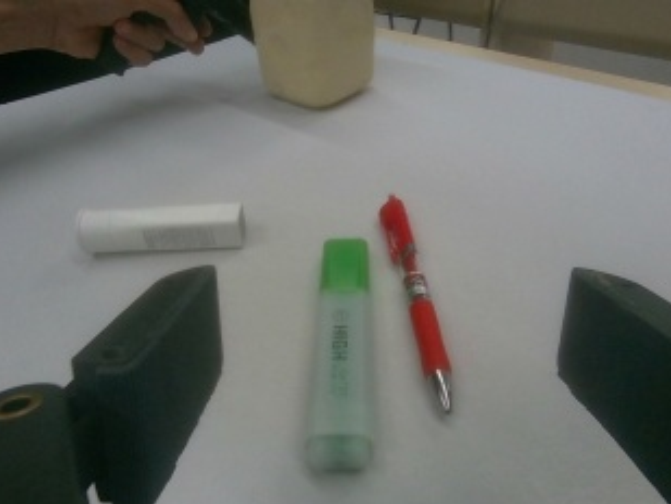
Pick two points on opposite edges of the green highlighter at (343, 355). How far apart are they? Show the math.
Actual span ≈ 2.2 cm
Edges: (315, 355), (370, 355)
Span in the image = 370 - 315 = 55 px
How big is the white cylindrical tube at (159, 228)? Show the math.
Actual span ≈ 9.0 cm
Edges: (79, 231), (244, 225)
Span in the image = √((244 - 79)² + (231 - 225)²) = 165 px
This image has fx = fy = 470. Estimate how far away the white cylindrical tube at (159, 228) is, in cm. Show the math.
Distance = focal length × actual span / span in the image = 470 × 9.0 / 165 = 25.6 cm
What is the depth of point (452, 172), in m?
0.322
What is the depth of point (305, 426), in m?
0.182
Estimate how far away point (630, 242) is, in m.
0.258
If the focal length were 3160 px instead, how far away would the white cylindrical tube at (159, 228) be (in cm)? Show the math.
Distance = focal length × actual span / span in the image = 3160 × 9.0 / 165 = 172.4 cm
